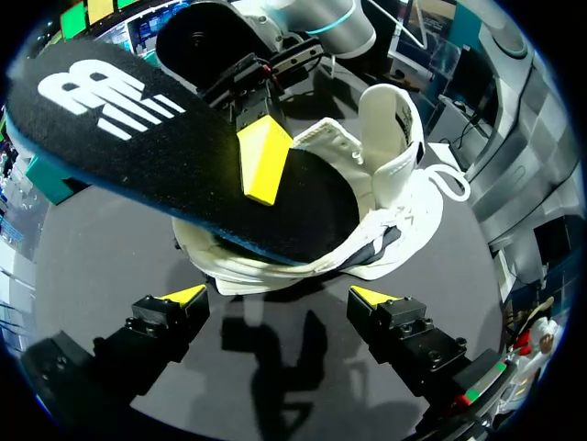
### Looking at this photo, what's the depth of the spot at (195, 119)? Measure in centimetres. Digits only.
6.8

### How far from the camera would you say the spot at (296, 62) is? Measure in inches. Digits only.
4.0

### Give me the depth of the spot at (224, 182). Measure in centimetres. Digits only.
7.6

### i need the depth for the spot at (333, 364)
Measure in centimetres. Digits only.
14.8

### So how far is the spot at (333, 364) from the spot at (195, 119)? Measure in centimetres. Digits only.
21.7

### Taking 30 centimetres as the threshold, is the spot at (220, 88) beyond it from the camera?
no

